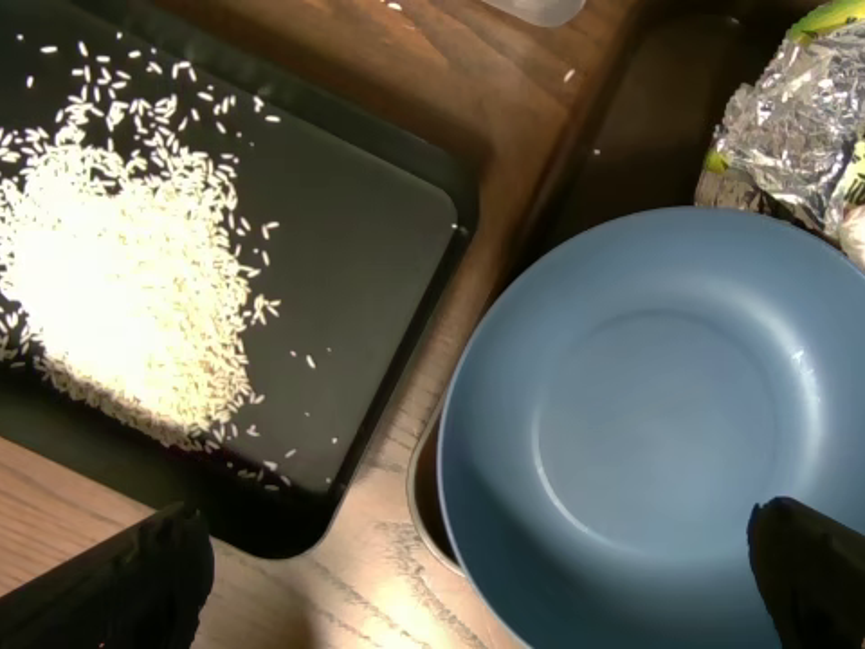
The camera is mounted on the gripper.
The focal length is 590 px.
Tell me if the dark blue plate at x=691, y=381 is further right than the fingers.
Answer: Yes.
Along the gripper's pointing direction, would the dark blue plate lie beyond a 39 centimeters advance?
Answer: No.
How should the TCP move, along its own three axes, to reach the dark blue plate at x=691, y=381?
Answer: Right: 10.2 centimeters, down: 7.3 centimeters, forward: 16.7 centimeters.
